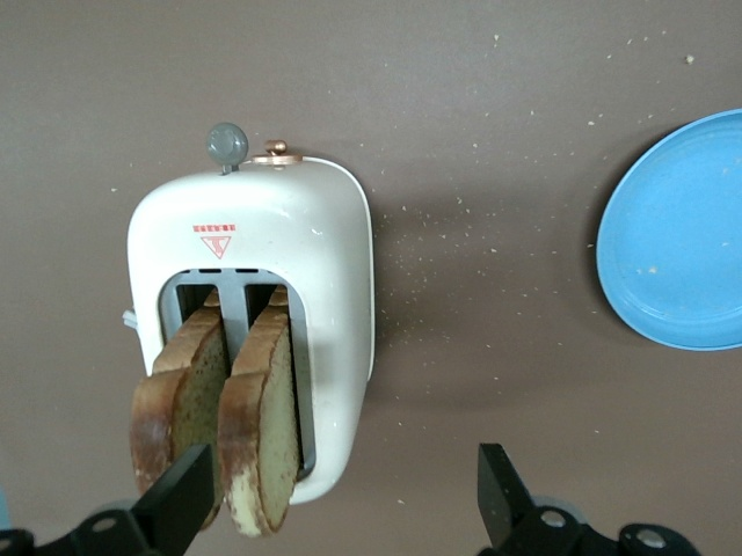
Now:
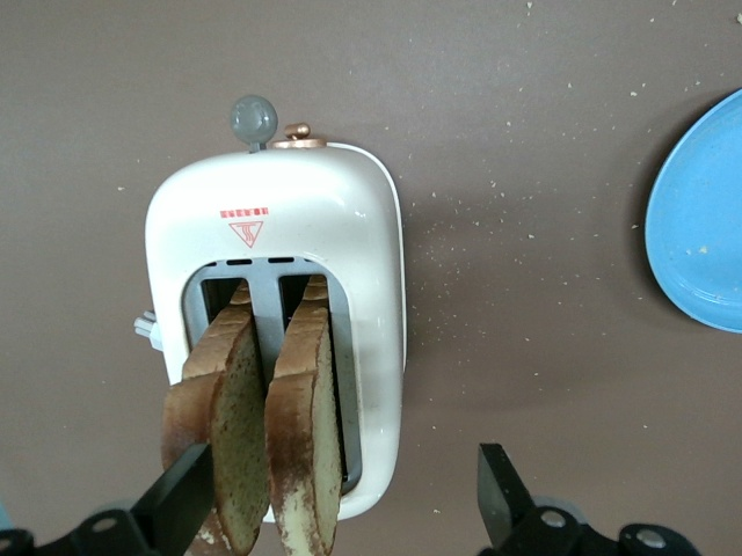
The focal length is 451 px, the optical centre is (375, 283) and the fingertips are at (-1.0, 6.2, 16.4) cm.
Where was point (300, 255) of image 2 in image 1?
[263, 267]
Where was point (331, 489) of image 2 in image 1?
[282, 474]
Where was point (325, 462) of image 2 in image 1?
[278, 451]
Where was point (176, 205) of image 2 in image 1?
[155, 218]
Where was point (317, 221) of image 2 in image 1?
[278, 239]
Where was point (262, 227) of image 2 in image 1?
[230, 241]
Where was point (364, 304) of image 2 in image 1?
[319, 312]
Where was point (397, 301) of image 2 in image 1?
[358, 309]
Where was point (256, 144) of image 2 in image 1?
[228, 166]
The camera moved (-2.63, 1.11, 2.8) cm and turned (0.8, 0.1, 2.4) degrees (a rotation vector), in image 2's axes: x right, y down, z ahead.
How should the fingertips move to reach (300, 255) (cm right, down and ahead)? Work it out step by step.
Same point in image 1: (263, 267)
Lens distortion: small
With the camera's turn undone = (263, 267) rotated by (-0.8, -0.1, -2.4) degrees = (262, 278)
Parallax in x = 262 − 300 = -38 px
Pixels from centre = 262 − 375 = -113 px
Depth = (focal length × move right − pixels from centre × move ahead) ÷ parallax = (451 × (-2.63) − (-113) × 2.8) ÷ (-38) = (-1186.13 − (-316.4)) ÷ (-38) = -869.73 ÷ (-38) = 22.9 cm
Right of the camera = (x − centre x) × depth ÷ focal length = (300 − 375) × 22.9 ÷ 451 = -3.8 cm
Down from the camera = (y − centre y) × depth ÷ focal length = (255 − 283) × 22.9 ÷ 451 = -1.4 cm
From the fingertips = (right, down, depth) − fingertips = (-3.8, -1.4, 22.9) − (-1.0, 6.2, 16.4) = (-2.8, -7.6, 6.5) cm
Is that point where the fingertips would close? no
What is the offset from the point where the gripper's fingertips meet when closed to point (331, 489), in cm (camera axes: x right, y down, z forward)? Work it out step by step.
Same point in image 1: (282, 474)
Lens distortion: small
With the camera's turn undone = (282, 474) rotated by (-0.8, -0.1, -2.4) degrees = (289, 485)
Parallax in x = 289 − 331 = -42 px
Pixels from centre = 289 − 375 = -86 px
Depth = (focal length × move right − pixels from centre × move ahead) ÷ parallax = (451 × (-2.63) − (-86) × 2.8) ÷ (-42) = (-1186.13 − (-240.8)) ÷ (-42) = -945.33 ÷ (-42) = 22.5 cm
Right of the camera = (x − centre x) × depth ÷ focal length = (331 − 375) × 22.5 ÷ 451 = -2.2 cm
Down from the camera = (y − centre y) × depth ÷ focal length = (489 − 283) × 22.5 ÷ 451 = 10.3 cm
From the fingertips = (right, down, depth) − fingertips = (-2.2, 10.3, 22.5) − (-1.0, 6.2, 16.4) = (-1.2, 4.1, 6.1) cm
Is that point where the fingertips would close? no
